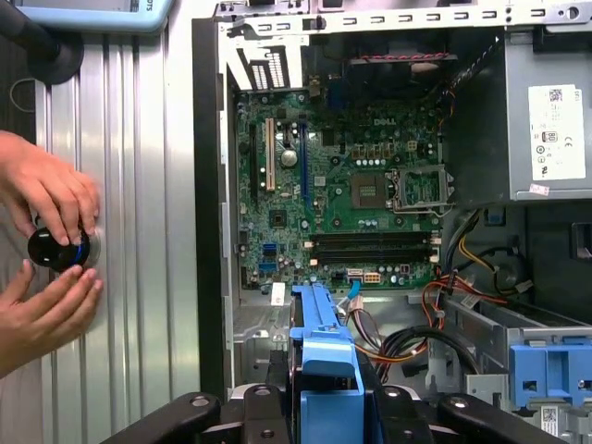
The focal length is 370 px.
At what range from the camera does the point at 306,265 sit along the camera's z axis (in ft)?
1.458

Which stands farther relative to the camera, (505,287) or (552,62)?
(505,287)

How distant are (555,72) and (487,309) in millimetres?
253

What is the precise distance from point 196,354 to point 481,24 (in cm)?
46.4

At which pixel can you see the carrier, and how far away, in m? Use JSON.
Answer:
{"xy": [324, 355], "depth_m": 0.122}

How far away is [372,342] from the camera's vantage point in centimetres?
42.5

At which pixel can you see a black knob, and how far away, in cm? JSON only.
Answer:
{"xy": [56, 248], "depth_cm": 43.0}

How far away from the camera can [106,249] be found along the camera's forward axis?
477 millimetres

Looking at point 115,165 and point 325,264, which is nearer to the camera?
point 325,264

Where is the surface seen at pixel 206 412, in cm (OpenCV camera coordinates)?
(-2.5, 5.1, 10.1)

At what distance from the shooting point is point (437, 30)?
0.290m

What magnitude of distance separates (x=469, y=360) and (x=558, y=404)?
0.072 meters

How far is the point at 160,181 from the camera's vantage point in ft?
1.557

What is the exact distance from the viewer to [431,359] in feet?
1.310

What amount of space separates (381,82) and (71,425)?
0.563 meters

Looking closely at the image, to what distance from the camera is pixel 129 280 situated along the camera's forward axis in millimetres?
476

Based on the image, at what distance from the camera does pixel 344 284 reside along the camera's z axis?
44.2cm

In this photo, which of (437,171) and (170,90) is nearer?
(437,171)

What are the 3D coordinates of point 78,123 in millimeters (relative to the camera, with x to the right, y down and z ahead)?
(-287, -136, 477)
